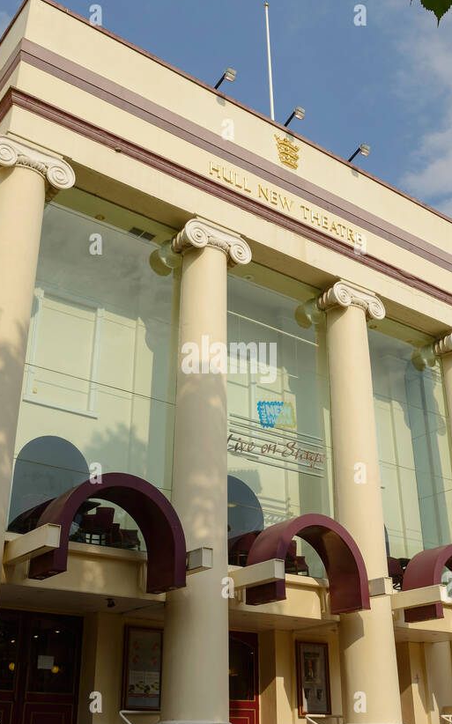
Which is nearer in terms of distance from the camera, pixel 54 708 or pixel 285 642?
pixel 54 708

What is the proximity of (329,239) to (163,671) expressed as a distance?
31.4 feet

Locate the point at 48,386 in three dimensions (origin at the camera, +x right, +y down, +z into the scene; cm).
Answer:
(-314, 43, 1403)

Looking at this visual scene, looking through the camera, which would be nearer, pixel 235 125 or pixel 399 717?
pixel 399 717

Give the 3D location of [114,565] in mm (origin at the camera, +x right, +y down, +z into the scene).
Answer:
(-1761, 3210, 12379)

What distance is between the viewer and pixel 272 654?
15881 mm

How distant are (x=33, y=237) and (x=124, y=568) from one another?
17.9 ft

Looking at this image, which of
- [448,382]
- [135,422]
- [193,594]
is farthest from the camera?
[448,382]

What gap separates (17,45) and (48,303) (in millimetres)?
4464

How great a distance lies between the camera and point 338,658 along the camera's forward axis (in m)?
17.3

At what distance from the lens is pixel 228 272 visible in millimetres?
16296

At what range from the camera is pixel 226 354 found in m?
14.3

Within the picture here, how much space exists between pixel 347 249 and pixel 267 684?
30.7 ft

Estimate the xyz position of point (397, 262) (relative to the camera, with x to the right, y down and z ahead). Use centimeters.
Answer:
(401, -233, 1869)

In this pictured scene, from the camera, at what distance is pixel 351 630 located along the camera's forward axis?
14.3 metres

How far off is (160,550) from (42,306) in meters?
5.45

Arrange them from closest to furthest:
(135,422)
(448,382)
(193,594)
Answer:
(193,594) → (135,422) → (448,382)

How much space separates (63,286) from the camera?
1528cm

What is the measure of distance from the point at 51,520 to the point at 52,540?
621mm

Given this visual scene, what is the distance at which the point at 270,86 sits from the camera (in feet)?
66.8

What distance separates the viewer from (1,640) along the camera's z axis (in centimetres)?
1319

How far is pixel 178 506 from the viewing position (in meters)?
12.9

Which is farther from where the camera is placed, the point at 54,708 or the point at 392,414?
the point at 392,414
